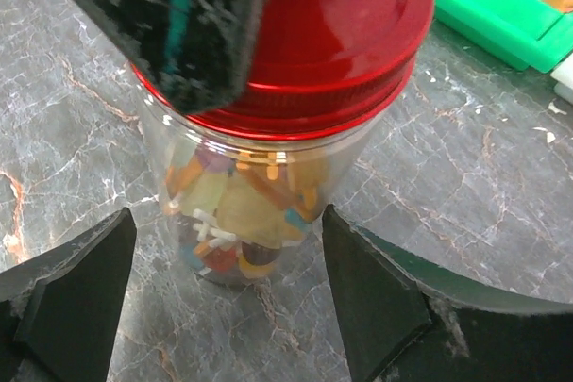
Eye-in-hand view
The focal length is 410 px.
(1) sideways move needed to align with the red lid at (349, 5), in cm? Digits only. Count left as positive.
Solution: -2.3
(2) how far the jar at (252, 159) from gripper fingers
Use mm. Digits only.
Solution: 69
